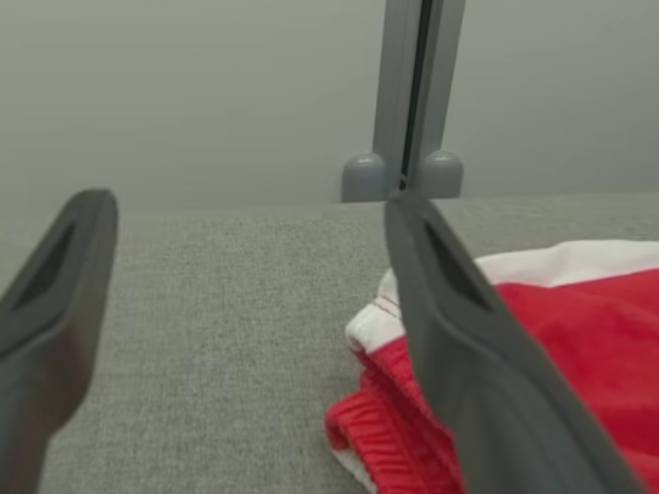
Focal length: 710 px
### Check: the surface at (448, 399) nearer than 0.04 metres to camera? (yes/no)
No

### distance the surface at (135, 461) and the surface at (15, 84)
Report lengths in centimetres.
44.2 centimetres

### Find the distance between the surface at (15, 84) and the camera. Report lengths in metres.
0.552 metres

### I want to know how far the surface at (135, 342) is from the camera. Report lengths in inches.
10.1 inches

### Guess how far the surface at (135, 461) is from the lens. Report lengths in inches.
8.4 inches

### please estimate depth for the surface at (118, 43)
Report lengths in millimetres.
542 millimetres

